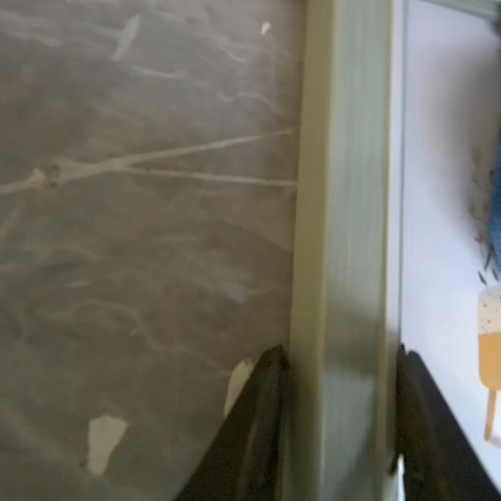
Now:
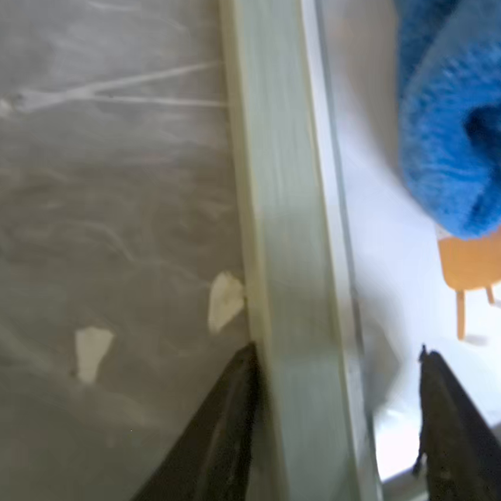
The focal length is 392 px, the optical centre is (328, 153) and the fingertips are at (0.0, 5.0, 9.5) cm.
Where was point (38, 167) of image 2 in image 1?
[66, 242]
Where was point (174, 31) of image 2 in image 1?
[217, 101]
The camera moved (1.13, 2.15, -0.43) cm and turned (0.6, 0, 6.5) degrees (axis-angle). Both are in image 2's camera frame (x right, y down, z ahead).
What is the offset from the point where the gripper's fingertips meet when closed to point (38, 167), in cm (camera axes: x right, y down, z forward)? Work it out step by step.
In image 1: (66, 242)
Lens distortion: small
With the camera's turn undone = (66, 242) rotated by (-0.6, 0, -6.5) degrees = (77, 276)
Shift in y = 276 - 167 = 109 px
Pixels from centre = 276 - 153 = 123 px
Depth = (focal length · move down - pixels from centre · move ahead) / shift = (392 · 2.15 - 123 · (-0.43)) / 109 = (842.8 - (-52.89)) / 109 = 895.69 / 109 = 8.2 cm
Right of the camera = (x - centre x) · depth / focal length = (38 - 328) · 8.2 / 392 = -6.1 cm
Down from the camera = (y - centre y) · depth / focal length = (167 - 153) · 8.2 / 392 = 0.3 cm
Offset = (right, down, depth) - fingertips = (-6.1, 0.3, 8.2) - (0.0, 5.0, 9.5) = (-6.1, -4.7, -1.3) cm
Between the fingers? no
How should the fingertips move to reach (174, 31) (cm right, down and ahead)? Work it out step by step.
In image 1: (217, 101)
Lens distortion: small
With the camera's turn undone = (217, 101) rotated by (-0.6, 0, -6.5) degrees = (212, 118)
Shift in y = 118 - 31 = 87 px
Pixels from centre = 118 - 153 = -35 px
Depth = (focal length · move down - pixels from centre · move ahead) / shift = (392 · 2.15 - (-35) · (-0.43)) / 87 = (842.8 - 15.05) / 87 = 827.75 / 87 = 9.5 cm
Right of the camera ≈ -3.7 cm
Down from the camera ≈ -2.8 cm
Offset = (right, down, depth) - fingertips = (-3.7, -2.8, 9.5) - (0.0, 5.0, 9.5) = (-3.7, -7.8, 0.0) cm
Between the fingers? no
